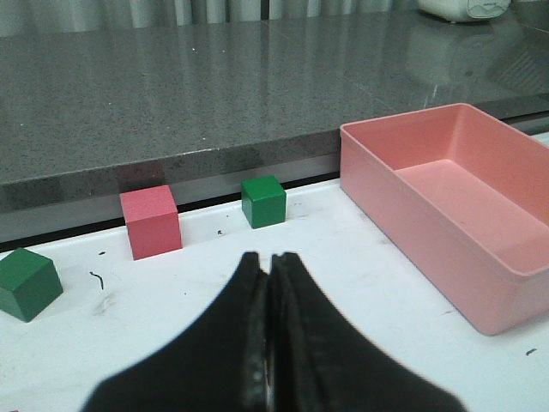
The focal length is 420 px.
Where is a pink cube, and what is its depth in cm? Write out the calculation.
Pixel: (149, 208)
Opposite edges: (145, 189), (159, 253)
Apparent size = sqrt((159 - 145)^2 + (253 - 189)^2) = 66 px
Physical size ≈ 8.2 cm
Depth = focal length * physical size / apparent size = 420 * 8.2 / 66 = 52.2 cm
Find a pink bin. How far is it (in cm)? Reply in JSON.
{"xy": [452, 182], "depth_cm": 66.8}
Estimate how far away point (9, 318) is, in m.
0.442
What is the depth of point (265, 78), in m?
0.772
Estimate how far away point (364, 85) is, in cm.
75.6
